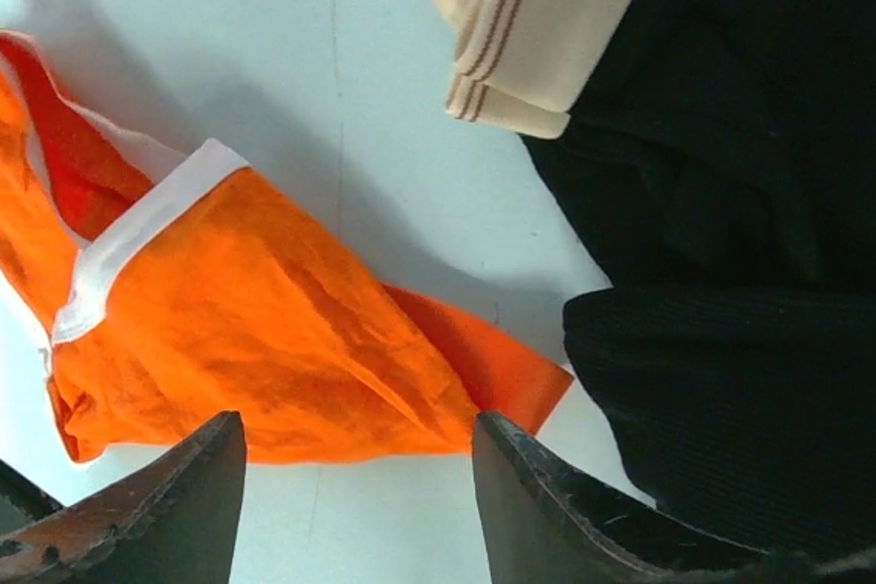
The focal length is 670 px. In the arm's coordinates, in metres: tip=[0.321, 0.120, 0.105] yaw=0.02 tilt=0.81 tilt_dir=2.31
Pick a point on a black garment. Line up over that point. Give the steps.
Black garment: at (777, 164)
Where the gripper would land: (505, 336)
Gap right in the picture ≈ 0.068 m
Gap up in the picture ≈ 0.057 m
Picture right, in the arm's axes = (cos(yaw), sin(yaw)) = (cos(0.02), sin(0.02)) = (1.000, 0.020)
Picture up, in the arm's axes = (-sin(yaw), cos(yaw)) = (-0.020, 1.000)
Move = gap right × picture right + gap up × picture up = 0.068 × (1.000, 0.020) + 0.057 × (-0.020, 1.000) = (0.067, 0.058) m
Goal = tip + move = (0.321, 0.120) + (0.067, 0.058) = (0.388, 0.178) m
Distance to move = √(0.067² + 0.058²) = 0.089 m
Lined up already (within 0.02 m)? 0.089 ≥ 0.02, so no
